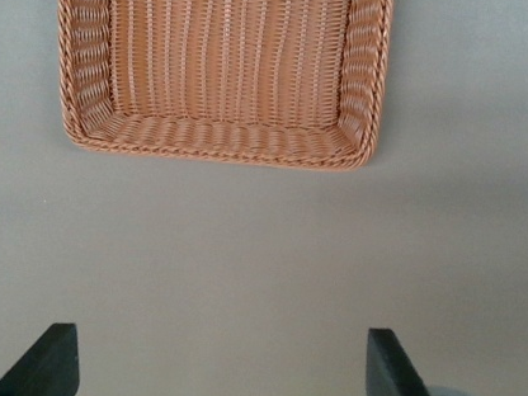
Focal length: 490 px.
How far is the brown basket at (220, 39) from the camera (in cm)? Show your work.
Physical span ≈ 34.3 cm
Opposite edges: (60, 30), (386, 52)
Span in the image = √((386 − 60)² + (52 − 30)²) = 327 px
Distance = focal length × physical span / span in the image = 490 × 34.3 / 327 = 51.4 cm
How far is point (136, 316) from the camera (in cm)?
65.7
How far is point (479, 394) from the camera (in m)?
0.657
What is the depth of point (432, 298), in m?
0.631
